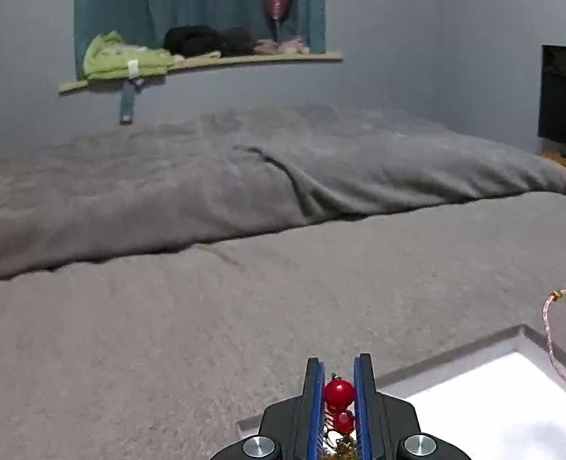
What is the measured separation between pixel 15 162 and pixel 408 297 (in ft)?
3.72

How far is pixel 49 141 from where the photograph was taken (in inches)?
73.02

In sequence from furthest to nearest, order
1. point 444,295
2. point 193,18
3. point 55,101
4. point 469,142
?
point 193,18, point 55,101, point 469,142, point 444,295

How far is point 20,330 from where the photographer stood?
1.503 ft

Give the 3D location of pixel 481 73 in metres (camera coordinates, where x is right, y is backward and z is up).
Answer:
(1.127, -1.996, 0.966)

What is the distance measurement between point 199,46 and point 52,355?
2003 mm

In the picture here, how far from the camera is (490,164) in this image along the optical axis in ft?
2.53

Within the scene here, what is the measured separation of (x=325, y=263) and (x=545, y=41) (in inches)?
72.52

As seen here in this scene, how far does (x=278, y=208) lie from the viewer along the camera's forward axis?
2.265ft

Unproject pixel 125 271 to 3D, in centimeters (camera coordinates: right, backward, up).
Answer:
(-25.3, -59.0, -6.0)

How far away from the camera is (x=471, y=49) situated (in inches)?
79.93

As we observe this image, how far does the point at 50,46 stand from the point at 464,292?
7.289 feet

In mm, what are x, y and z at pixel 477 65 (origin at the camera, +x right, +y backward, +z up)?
(1114, -2011, 1022)

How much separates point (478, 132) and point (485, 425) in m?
2.23

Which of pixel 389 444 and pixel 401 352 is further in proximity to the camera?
pixel 401 352

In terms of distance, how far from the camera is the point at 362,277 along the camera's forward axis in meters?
0.52

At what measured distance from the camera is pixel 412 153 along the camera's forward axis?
0.77 meters

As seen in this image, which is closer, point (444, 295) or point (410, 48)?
point (444, 295)

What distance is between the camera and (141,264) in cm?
61.1

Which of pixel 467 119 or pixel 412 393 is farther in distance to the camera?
pixel 467 119

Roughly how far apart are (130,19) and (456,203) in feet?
8.04

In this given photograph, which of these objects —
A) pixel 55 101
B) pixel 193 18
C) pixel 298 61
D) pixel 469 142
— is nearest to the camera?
pixel 469 142

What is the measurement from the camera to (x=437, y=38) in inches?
90.57
